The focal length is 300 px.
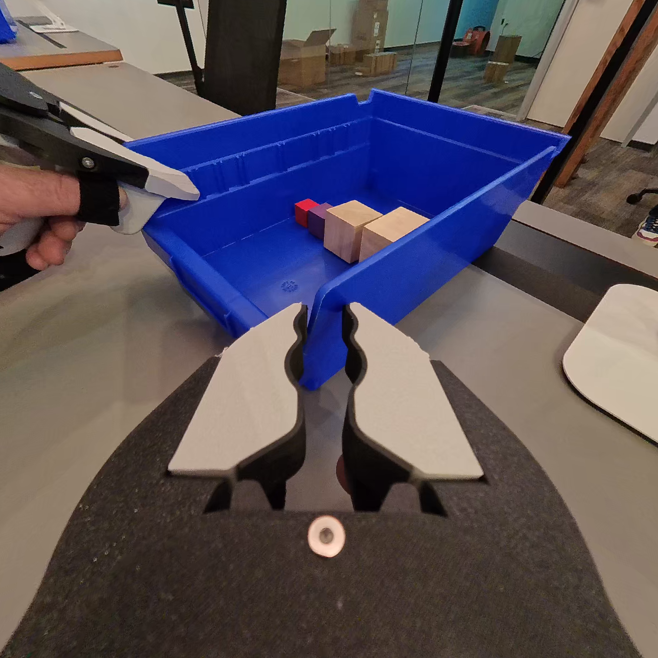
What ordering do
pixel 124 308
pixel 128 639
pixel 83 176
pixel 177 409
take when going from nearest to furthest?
pixel 128 639, pixel 177 409, pixel 83 176, pixel 124 308

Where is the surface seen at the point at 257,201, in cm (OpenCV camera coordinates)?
(-7.3, -12.8, 30.2)

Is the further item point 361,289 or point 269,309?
point 269,309

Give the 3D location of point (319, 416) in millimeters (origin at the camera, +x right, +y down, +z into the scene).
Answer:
(-6, 57, 191)

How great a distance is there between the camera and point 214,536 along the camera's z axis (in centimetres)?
4.8

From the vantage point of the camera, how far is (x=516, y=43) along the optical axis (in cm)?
439.9

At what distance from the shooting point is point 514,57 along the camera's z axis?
15.759 feet

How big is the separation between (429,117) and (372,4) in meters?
6.119

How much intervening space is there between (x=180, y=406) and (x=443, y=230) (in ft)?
0.539

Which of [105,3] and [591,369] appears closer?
[591,369]

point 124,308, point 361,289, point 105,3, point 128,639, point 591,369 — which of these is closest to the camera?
point 128,639

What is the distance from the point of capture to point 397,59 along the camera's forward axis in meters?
4.664

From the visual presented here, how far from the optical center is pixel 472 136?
0.286m

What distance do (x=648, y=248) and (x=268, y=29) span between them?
1.034m

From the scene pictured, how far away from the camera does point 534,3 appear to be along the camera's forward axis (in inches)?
160.08

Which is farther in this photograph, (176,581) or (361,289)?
(361,289)

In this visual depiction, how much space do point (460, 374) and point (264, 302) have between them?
16.3cm

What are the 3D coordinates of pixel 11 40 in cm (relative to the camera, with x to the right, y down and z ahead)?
(-123.3, -111.5, 114.3)

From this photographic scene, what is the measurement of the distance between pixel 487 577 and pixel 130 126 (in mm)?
924

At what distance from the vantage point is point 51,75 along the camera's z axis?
3.239 ft

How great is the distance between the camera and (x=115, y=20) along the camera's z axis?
3.201m

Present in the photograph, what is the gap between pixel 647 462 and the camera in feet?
0.587

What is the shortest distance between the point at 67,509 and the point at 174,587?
0.167 meters
